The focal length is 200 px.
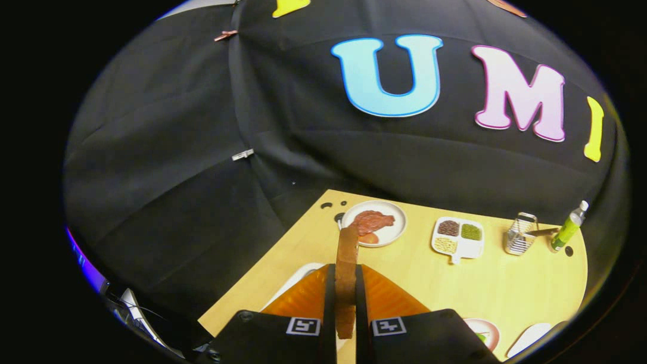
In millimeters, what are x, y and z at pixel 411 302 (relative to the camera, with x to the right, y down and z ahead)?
(45, 75, 78)

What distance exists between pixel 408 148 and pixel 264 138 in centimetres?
64.9

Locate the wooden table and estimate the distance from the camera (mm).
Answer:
[498, 285], 263 mm

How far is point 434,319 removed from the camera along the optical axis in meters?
0.054

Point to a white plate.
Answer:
[296, 278]

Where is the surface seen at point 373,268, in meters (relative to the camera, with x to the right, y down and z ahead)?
(0.123, 0.256, 0.447)

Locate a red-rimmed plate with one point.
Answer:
(486, 331)

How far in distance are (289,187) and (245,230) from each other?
343 mm

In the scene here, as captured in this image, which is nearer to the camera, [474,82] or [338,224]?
[474,82]

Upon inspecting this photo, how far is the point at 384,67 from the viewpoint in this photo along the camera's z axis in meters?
0.477

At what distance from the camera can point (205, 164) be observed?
72.6 centimetres

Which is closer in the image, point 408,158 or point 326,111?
point 408,158

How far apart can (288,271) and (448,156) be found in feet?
2.067

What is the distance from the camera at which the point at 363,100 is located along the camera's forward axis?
58.1cm

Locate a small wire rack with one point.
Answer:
(519, 235)

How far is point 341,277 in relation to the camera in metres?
0.112

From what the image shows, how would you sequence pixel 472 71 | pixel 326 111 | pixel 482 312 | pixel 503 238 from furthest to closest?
pixel 326 111
pixel 503 238
pixel 472 71
pixel 482 312

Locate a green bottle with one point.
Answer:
(569, 226)

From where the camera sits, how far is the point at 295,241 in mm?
601

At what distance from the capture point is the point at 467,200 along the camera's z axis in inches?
21.88

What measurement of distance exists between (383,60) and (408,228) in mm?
609

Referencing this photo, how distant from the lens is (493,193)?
19.03 inches
